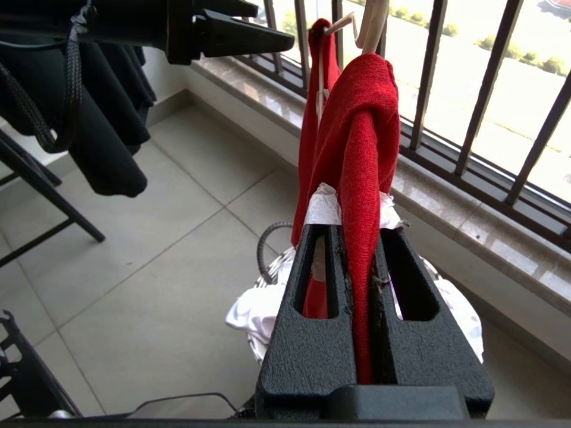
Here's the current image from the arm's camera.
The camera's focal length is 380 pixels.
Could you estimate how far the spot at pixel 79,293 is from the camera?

About 122.5cm.

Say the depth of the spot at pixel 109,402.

About 100.6cm.

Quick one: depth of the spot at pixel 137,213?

About 139.3cm.

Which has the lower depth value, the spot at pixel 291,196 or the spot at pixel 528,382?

The spot at pixel 528,382.

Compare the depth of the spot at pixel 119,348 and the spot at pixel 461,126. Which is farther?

The spot at pixel 119,348.

